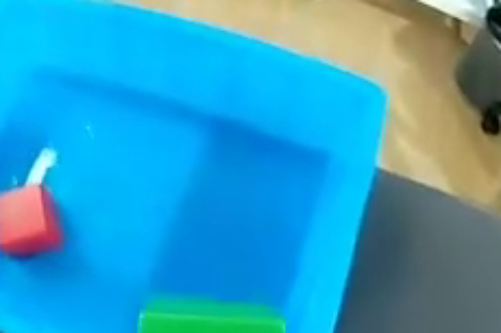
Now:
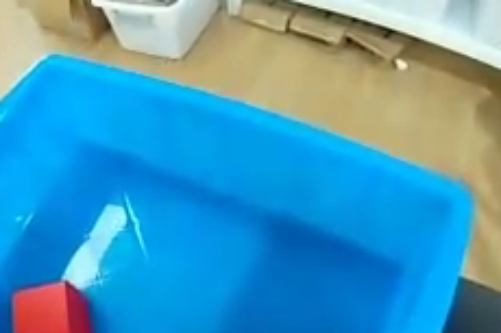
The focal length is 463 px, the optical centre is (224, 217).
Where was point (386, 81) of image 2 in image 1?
[303, 10]
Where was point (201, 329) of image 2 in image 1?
[159, 218]
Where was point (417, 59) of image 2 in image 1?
out of view
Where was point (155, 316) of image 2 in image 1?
[117, 210]
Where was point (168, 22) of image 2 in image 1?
out of view
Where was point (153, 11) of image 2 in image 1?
out of view
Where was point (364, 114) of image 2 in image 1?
[281, 42]
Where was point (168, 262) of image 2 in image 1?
[125, 163]
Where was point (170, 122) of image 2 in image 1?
[124, 40]
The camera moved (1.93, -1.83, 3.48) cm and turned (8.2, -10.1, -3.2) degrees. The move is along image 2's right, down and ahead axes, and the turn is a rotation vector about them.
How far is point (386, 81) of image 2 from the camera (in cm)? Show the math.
In image 1: (303, 10)
Lens distortion: too large to triangulate
Estimated depth ≈ 122.1 cm
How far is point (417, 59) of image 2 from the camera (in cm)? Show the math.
In image 1: out of view, so can't triangulate
Estimated depth ≈ 124.7 cm
